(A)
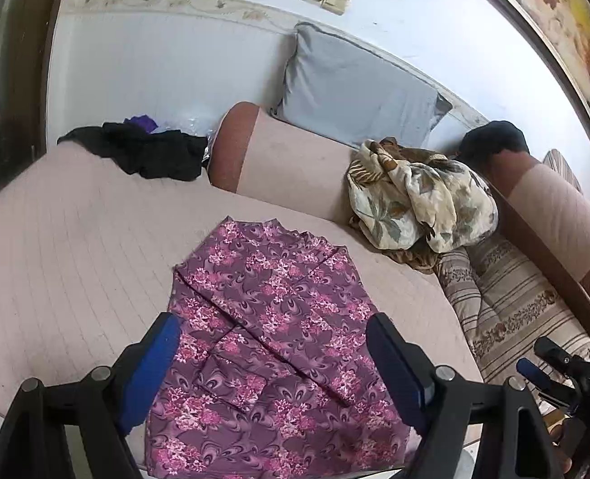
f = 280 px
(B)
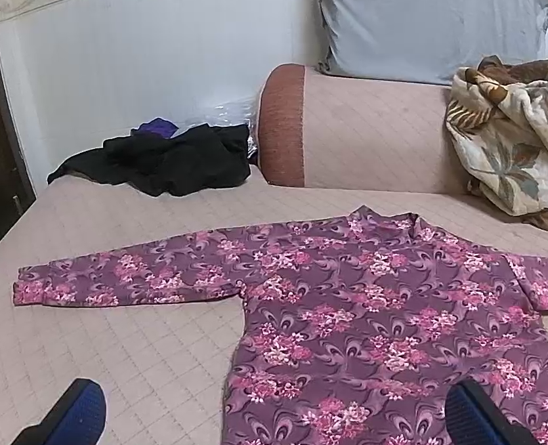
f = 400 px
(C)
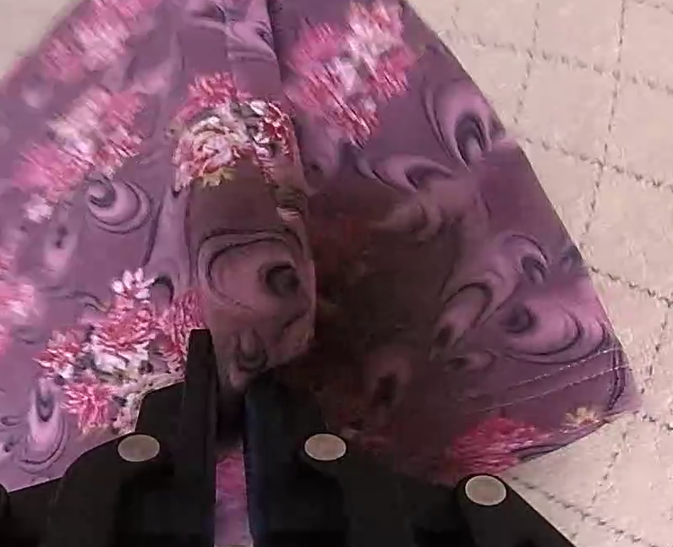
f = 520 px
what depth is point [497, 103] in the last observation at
approximately 193 mm
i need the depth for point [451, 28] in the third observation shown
approximately 203 mm
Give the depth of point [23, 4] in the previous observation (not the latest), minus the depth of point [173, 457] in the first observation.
752 mm
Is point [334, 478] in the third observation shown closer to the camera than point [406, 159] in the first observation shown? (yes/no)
yes
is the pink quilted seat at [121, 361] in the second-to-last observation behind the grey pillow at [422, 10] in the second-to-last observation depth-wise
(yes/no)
no
